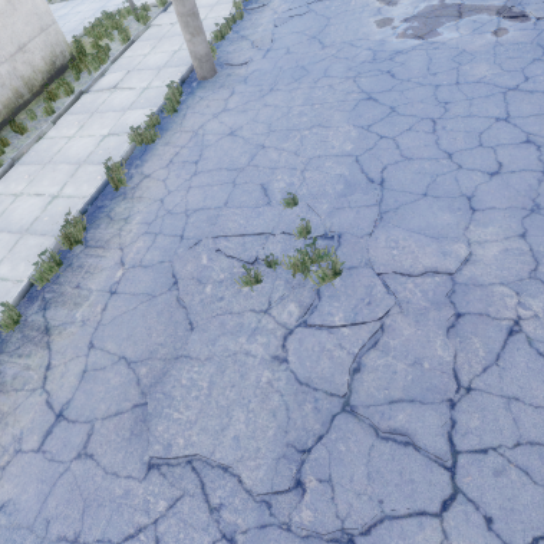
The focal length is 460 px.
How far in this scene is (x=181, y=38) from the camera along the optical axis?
12340 mm

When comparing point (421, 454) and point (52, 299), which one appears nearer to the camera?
point (421, 454)

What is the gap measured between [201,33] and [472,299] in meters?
7.82

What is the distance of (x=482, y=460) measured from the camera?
4.40m

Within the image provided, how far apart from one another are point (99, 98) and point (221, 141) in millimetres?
4736

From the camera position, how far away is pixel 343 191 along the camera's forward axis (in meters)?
6.83

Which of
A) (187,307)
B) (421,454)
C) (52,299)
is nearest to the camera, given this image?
(421,454)

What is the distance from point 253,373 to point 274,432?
26.8 inches

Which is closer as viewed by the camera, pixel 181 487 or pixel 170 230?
pixel 181 487

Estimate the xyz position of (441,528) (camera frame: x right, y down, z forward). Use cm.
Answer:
(130, 199, 415)

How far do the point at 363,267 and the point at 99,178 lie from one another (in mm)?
5453

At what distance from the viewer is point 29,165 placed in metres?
9.44

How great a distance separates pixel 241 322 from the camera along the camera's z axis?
5743 millimetres

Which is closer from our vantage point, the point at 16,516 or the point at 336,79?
the point at 16,516

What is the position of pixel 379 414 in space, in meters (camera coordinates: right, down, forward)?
(0.98, 1.30, 4.74)

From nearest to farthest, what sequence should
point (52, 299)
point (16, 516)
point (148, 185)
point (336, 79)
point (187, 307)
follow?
point (16, 516) < point (187, 307) < point (52, 299) < point (148, 185) < point (336, 79)

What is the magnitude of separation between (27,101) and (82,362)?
9403 mm

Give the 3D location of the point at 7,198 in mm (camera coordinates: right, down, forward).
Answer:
(-5428, -1497, 8746)

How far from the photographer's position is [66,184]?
861 centimetres

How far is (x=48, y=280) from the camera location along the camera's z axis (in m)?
6.83

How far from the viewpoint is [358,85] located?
28.2ft

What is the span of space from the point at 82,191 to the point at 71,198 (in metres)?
0.25

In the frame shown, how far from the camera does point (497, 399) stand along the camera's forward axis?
4674 mm
